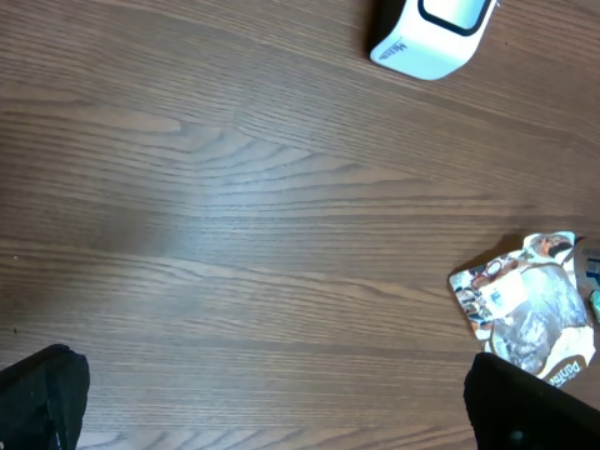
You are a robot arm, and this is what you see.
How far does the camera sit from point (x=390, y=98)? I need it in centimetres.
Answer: 43.7 centimetres
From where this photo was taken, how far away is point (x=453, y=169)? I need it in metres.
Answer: 0.475 metres
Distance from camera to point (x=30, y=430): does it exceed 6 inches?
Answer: no
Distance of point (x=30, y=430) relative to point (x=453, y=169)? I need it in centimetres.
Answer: 47.0 centimetres
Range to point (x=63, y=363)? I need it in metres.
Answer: 0.086 metres
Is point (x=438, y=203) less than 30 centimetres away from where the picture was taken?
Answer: no
